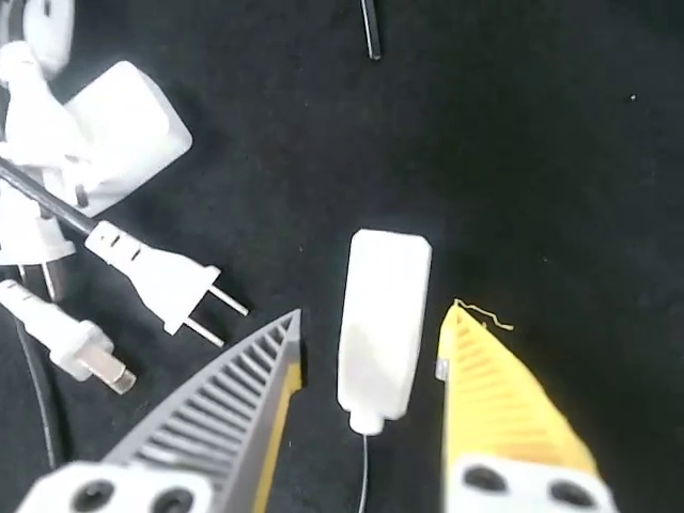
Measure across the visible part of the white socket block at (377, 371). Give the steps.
Actual span ≈ 2.1 cm
Edges: (337, 367), (413, 376)
Apparent span = √((413 - 337)² + (376 - 367)²) = 77 px
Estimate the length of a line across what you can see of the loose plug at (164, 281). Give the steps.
Actual span ≈ 1.9 cm
Edges: (152, 311), (176, 253)
Apparent span = √((176 - 152)² + (311 - 253)²) = 63 px
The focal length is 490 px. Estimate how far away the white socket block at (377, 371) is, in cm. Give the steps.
Depth = focal length × actual span / apparent span = 490 × 2.1 / 77 = 13.4 cm
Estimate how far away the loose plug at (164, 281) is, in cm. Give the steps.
Depth = focal length × actual span / apparent span = 490 × 1.9 / 63 = 14.8 cm
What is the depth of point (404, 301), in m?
0.132
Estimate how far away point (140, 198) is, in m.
0.170
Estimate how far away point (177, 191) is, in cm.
17.0
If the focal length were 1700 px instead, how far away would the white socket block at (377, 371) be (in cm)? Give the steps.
Depth = focal length × actual span / apparent span = 1700 × 2.1 / 77 = 46.4 cm
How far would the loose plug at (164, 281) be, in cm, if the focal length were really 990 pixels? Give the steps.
Depth = focal length × actual span / apparent span = 990 × 1.9 / 63 = 29.9 cm
